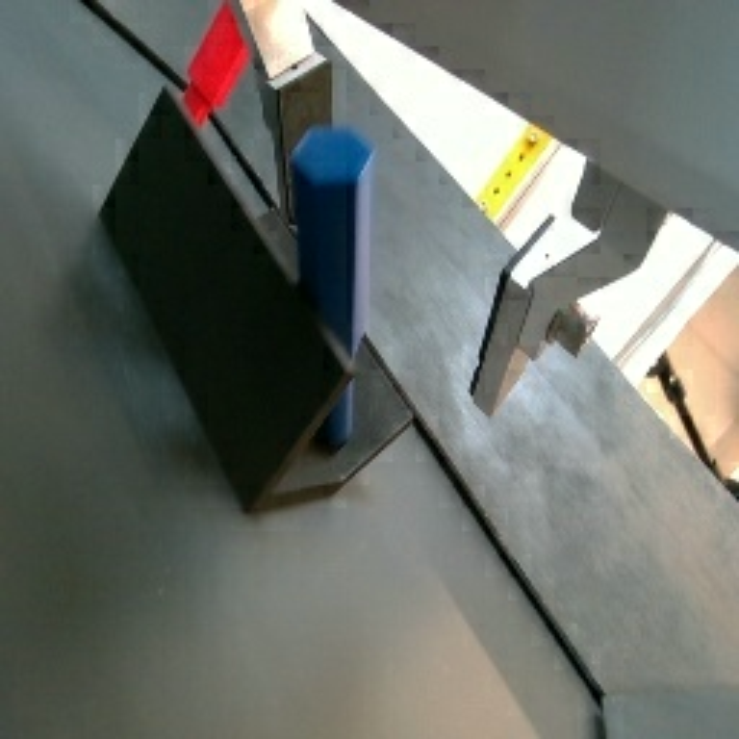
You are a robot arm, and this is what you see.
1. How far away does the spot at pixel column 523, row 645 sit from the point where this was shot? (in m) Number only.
0.259
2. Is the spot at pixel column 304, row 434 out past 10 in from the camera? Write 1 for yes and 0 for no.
0
